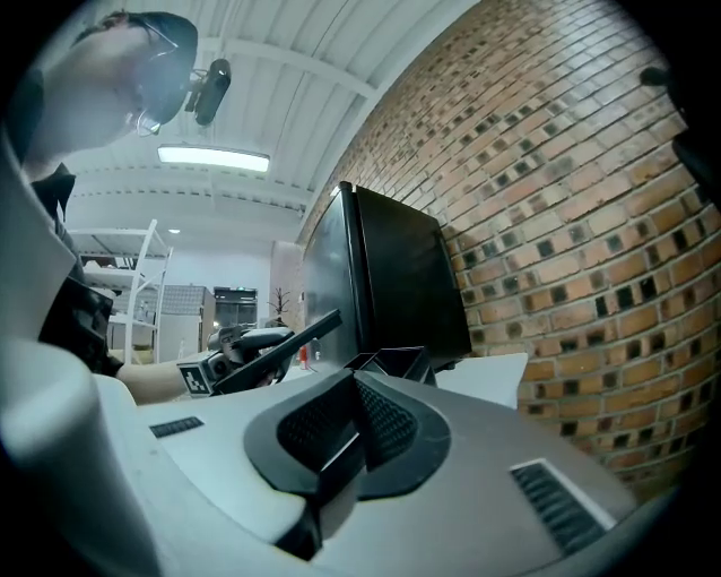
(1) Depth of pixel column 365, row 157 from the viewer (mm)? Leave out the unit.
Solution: 1062
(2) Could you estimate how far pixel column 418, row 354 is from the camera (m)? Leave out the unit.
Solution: 0.195
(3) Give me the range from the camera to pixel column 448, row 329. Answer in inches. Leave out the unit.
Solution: 17.0
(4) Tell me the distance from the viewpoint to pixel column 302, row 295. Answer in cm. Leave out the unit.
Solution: 221.3
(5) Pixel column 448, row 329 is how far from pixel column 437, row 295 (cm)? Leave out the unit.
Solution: 9.8
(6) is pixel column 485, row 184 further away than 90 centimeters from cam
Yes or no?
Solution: no
